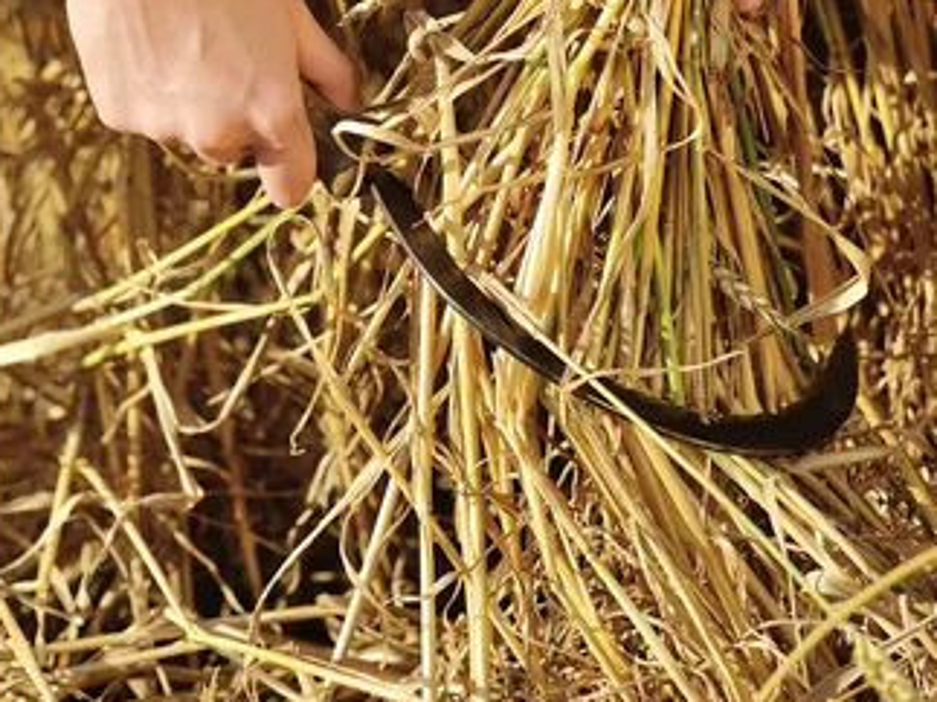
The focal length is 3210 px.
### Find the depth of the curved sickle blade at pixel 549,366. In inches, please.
approximately 41.7 in

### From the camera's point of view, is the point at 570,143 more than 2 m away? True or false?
false

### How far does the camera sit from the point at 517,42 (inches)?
approximately 43.2 in

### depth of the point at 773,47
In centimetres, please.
approximately 112.5 cm

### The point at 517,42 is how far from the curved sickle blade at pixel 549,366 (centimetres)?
approximately 11.4 cm

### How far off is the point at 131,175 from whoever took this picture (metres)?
approximately 1.347 m

